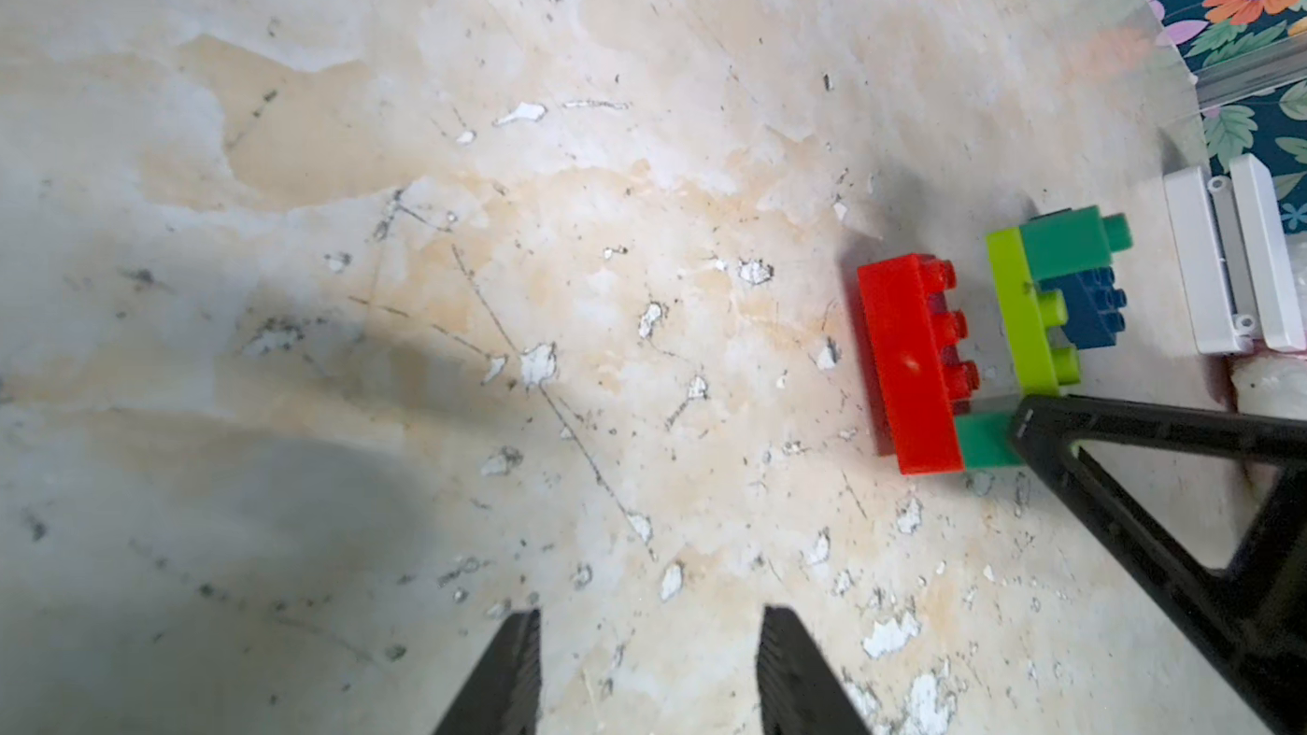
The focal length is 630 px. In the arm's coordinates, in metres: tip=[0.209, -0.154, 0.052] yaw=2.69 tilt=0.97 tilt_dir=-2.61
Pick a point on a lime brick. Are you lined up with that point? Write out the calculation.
Lime brick: pixel (1022, 311)
Spot straight below the gripper: (657, 639)
Error right in the picture ≈ 0.131 m
Error up in the picture ≈ 0.067 m
Picture right, in the arm's axes = (cos(yaw), sin(yaw)) = (cos(2.69), sin(2.69)) = (-0.900, 0.436)
Picture up, in the arm's axes = (-sin(yaw), cos(yaw)) = (-0.436, -0.900)
Move = error right × picture right + error up × picture up = 0.131 × (-0.900, 0.436) + 0.067 × (-0.436, -0.900) = (-0.147, -0.003) m
Target = tip + move = (0.209, -0.154) + (-0.147, -0.003) = (0.062, -0.157) m
Length of the move = √((-0.147)² + (-0.003)²) = 0.147 m
Lined up (within 0.02 m)? 0.147 ≥ 0.02, so no
